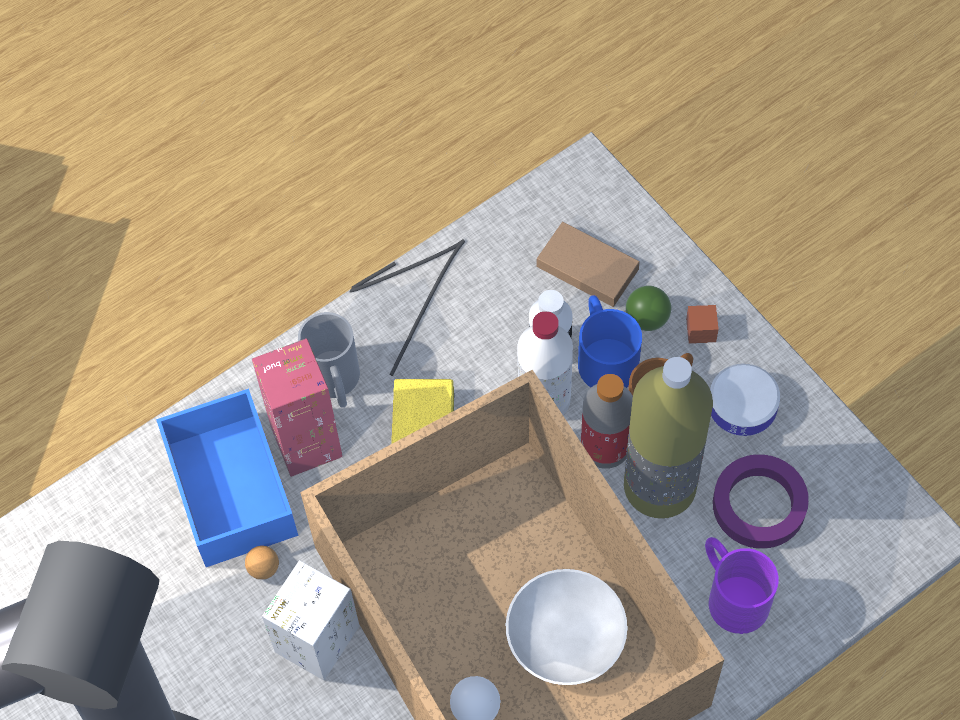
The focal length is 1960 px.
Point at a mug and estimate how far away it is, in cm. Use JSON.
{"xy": [333, 352], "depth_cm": 244.8}
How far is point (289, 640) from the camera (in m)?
2.188
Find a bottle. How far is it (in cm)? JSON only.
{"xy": [667, 439], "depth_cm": 214.0}
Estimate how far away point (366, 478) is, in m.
2.217
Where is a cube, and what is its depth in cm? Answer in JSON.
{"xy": [702, 324], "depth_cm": 241.9}
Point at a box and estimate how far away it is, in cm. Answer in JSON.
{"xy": [587, 264], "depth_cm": 247.4}
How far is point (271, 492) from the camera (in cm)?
236.5
